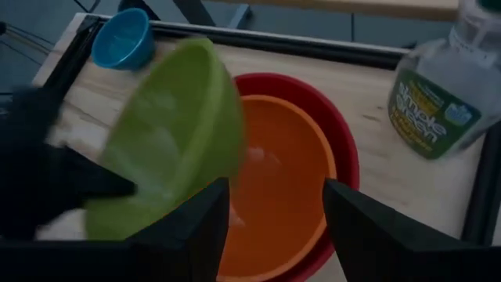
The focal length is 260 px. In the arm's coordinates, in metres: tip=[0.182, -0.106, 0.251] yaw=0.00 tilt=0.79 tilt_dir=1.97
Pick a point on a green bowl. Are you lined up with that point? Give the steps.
Green bowl: at (173, 149)
Where the gripper would land if lowered straight down: (334, 221)
Offset right in the picture ≈ -0.155 m
Offset up in the picture ≈ 0.074 m
Picture right, in the arm's axes = (cos(yaw), sin(yaw)) = (cos(0.00), sin(0.00)) = (1.000, 0.000)
Picture up, in the arm's axes = (-sin(yaw), cos(yaw)) = (0.000, 1.000)
Move = offset right × picture right + offset up × picture up = -0.155 × (1.000, 0.000) + 0.074 × (0.000, 1.000) = (-0.155, 0.074) m
Target = tip + move = (0.182, -0.106) + (-0.155, 0.074) = (0.027, -0.032) m
Distance to move = √((-0.155)² + 0.074²) = 0.172 m
Lined up (within 0.02 m)? 0.172 ≥ 0.02, so no
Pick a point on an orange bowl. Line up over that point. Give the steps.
Orange bowl: at (277, 219)
Where the gripper would land if lowered straight down: (334, 221)
Offset right in the picture ≈ -0.064 m
Offset up in the picture ≈ 0.001 m
Picture right, in the arm's axes = (cos(yaw), sin(yaw)) = (cos(0.00), sin(0.00)) = (1.000, 0.000)
Picture up, in the arm's axes = (-sin(yaw), cos(yaw)) = (0.000, 1.000)
Move = offset right × picture right + offset up × picture up = -0.064 × (1.000, 0.000) + 0.001 × (0.000, 1.000) = (-0.064, 0.001) m
Target = tip + move = (0.182, -0.106) + (-0.064, 0.001) = (0.118, -0.105) m
Distance to move = √((-0.064)² + 0.001²) = 0.064 m
Lined up to begin with (within 0.02 m)? 0.064 ≥ 0.02, so no
